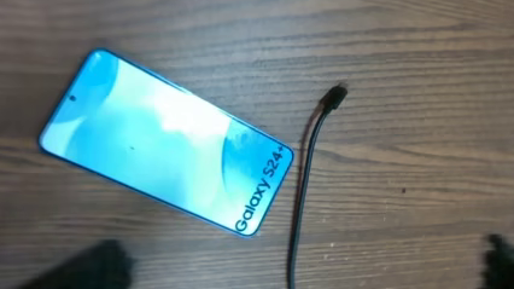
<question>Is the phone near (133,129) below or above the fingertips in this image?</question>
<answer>above</answer>
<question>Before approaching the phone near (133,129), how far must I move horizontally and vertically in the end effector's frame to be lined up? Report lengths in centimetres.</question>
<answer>left 11.6 and down 4.7</answer>
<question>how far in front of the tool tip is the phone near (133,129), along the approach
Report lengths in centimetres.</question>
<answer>15.8</answer>
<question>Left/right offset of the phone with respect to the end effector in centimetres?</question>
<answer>left 11.6</answer>
